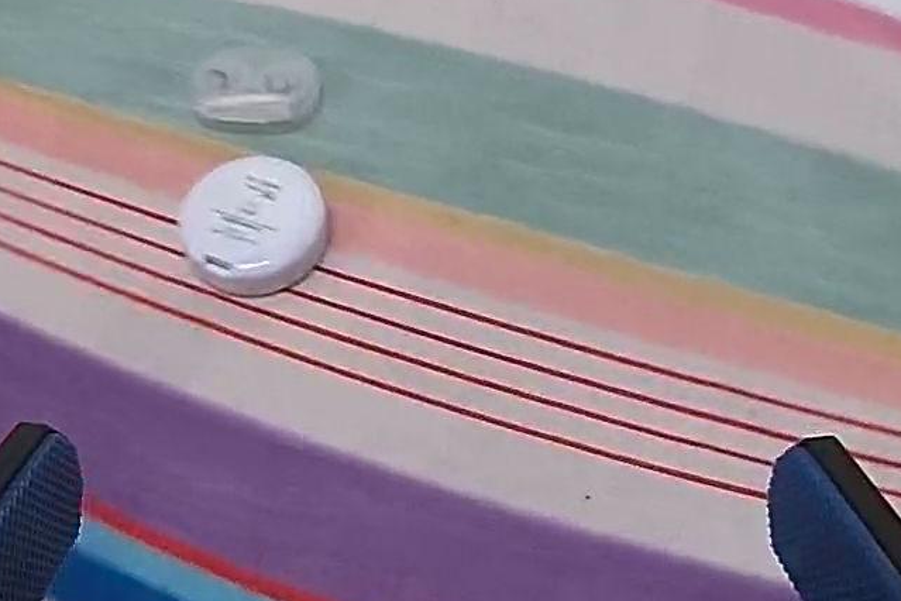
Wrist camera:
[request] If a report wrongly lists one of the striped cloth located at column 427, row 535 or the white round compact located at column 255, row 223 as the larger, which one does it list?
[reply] The white round compact
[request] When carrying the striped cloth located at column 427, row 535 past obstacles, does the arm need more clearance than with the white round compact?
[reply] Yes
